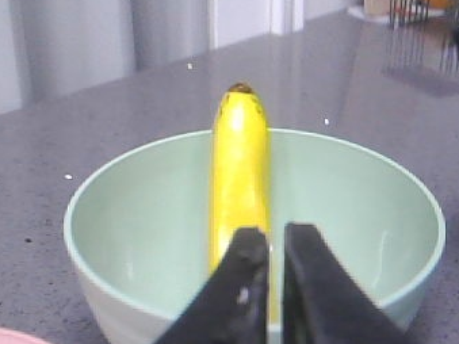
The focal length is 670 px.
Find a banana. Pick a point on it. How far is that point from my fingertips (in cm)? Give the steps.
Where the fingertips would meet: pixel (272, 305), depth ≈ 11.6 cm
Banana: pixel (240, 168), depth ≈ 41.1 cm
Ahead = object depth - fingertip depth = 41.1 - 11.6 = 29.5 cm
Right of the fingertips ≈ -2.1 cm
Down from the fingertips ≈ 0.0 cm
Straight-line distance = sqrt(ahead^2 + right^2 + down^2) = sqrt(29.5^2 + (-2.1)^2 + 0.0^2) = 29.6 cm
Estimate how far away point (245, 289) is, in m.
0.088
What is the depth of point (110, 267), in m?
0.369
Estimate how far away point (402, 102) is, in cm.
77.1
